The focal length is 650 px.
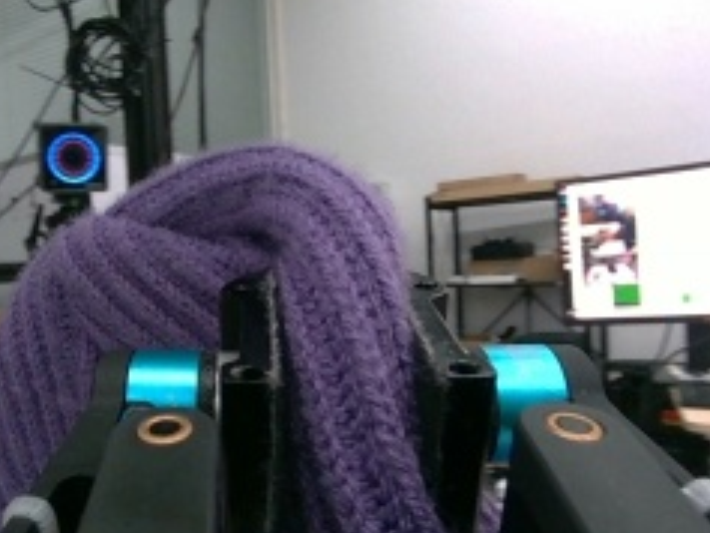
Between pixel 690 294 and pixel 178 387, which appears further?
pixel 690 294

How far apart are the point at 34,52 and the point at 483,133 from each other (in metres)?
2.032

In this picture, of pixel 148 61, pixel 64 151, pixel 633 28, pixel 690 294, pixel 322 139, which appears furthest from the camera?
pixel 322 139

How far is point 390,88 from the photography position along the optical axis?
3452mm

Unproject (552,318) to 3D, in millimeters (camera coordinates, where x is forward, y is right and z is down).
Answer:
(3324, 941, 260)

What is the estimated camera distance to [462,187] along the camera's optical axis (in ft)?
10.499

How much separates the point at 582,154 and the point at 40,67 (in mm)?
2329

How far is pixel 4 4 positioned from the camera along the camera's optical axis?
2.404 metres

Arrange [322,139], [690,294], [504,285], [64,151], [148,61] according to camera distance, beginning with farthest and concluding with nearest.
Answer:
[322,139]
[504,285]
[690,294]
[148,61]
[64,151]

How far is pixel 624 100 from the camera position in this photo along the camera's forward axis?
116.10 inches

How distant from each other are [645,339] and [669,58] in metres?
1.167

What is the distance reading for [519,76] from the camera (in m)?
3.143

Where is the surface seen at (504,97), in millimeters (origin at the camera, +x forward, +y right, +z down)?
(3183, 673, -778)

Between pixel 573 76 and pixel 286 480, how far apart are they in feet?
10.537

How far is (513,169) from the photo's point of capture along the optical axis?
3187 millimetres

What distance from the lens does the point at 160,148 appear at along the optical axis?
1.362 m

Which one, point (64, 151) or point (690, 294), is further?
point (690, 294)

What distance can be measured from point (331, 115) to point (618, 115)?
141.5 centimetres

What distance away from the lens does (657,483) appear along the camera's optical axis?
6.6cm

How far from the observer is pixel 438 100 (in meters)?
3.333

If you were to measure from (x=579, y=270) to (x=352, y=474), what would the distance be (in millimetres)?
1725

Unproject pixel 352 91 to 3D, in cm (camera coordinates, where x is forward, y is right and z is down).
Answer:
(355.5, -3.1, -93.1)

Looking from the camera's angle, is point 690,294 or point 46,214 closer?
point 46,214
